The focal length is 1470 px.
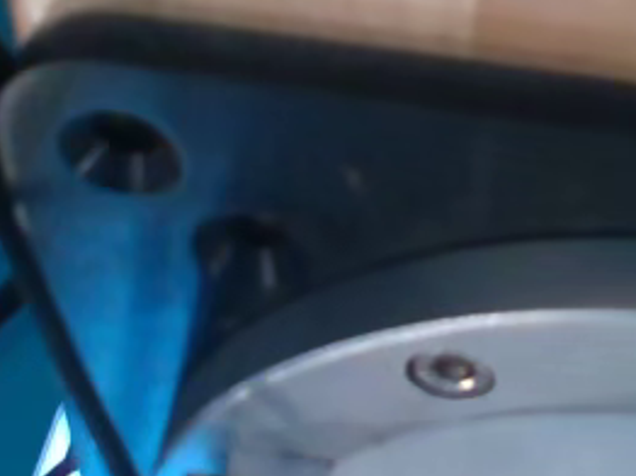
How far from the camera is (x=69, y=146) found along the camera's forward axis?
0.138 meters

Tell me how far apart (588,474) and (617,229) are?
2.2 cm

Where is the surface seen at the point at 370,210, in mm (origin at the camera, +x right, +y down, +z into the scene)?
(5, -3, 136)

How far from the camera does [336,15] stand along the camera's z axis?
125mm

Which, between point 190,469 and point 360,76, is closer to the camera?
point 360,76

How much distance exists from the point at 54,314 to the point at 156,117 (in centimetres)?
2.4

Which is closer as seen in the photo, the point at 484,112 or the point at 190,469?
the point at 484,112

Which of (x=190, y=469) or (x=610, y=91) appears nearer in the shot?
(x=610, y=91)

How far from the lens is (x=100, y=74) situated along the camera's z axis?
5.05 inches

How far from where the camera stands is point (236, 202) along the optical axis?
0.457ft

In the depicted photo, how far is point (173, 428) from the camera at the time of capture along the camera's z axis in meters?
0.159

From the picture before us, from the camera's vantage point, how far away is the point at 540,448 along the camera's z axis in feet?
0.450

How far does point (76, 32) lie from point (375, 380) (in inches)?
1.74

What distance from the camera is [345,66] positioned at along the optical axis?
0.125m

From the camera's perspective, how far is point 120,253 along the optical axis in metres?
0.150

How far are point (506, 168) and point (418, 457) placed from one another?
3.2cm

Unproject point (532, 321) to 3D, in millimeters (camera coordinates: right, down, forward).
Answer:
(19, 8, 133)

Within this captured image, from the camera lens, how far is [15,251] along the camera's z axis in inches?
5.63

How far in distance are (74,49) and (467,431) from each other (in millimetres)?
52

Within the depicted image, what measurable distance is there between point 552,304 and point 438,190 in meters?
0.014

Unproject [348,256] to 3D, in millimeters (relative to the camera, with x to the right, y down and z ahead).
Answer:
(3, 2, 142)
